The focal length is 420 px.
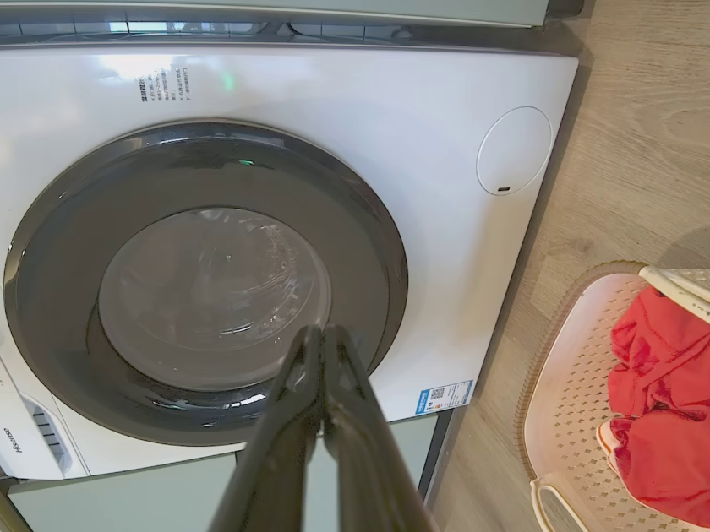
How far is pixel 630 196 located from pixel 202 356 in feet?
1.96

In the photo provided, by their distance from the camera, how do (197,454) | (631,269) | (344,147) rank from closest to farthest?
(631,269)
(344,147)
(197,454)

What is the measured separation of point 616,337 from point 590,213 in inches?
7.51

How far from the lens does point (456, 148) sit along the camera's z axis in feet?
1.75

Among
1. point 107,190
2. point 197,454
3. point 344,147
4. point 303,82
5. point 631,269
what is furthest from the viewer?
point 197,454

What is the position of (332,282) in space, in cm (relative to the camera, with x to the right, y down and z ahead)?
(-3.1, 2.2, 55.6)

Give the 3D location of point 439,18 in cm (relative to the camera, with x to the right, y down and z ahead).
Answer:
(9.2, -27.4, 46.7)

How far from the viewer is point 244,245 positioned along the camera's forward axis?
52.7 cm

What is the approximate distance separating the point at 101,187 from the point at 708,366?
0.59 metres

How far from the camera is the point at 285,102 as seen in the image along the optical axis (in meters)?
0.44

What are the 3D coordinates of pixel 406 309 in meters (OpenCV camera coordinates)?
(0.077, 0.067, 0.645)

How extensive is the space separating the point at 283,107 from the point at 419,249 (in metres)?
0.27

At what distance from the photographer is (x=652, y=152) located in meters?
0.49

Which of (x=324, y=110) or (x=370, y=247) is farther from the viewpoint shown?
(x=370, y=247)

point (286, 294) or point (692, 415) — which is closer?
point (692, 415)

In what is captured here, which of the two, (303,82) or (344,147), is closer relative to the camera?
(303,82)

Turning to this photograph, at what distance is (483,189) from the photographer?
1.900 ft

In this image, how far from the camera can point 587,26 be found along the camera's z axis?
552 millimetres

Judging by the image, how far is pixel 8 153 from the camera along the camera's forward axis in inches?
15.09

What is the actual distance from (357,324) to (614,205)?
0.36 meters

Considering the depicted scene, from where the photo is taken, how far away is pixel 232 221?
1.639 feet

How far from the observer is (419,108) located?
495 millimetres

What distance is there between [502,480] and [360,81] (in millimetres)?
752
